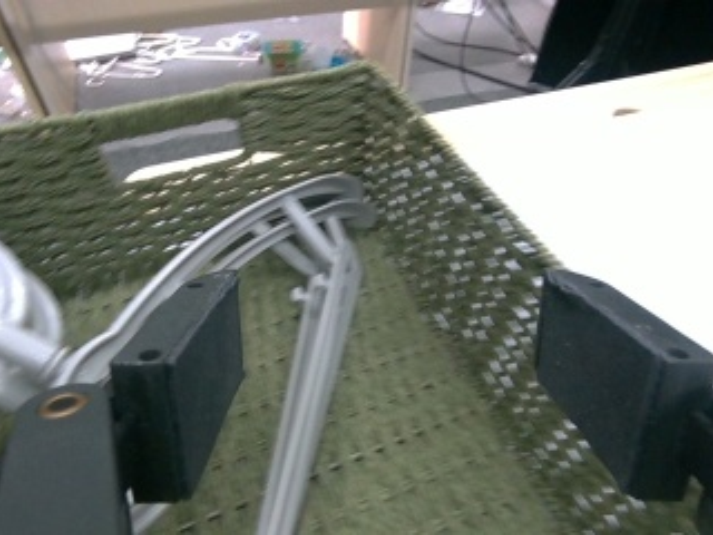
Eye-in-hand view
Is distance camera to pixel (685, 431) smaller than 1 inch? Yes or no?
no
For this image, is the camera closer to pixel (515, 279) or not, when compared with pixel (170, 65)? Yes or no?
yes
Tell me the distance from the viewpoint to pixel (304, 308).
approx. 12.1 inches
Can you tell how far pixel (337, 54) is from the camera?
approx. 76.0 inches
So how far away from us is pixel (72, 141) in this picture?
approx. 10.5 inches
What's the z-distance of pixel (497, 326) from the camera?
approx. 9.6 inches
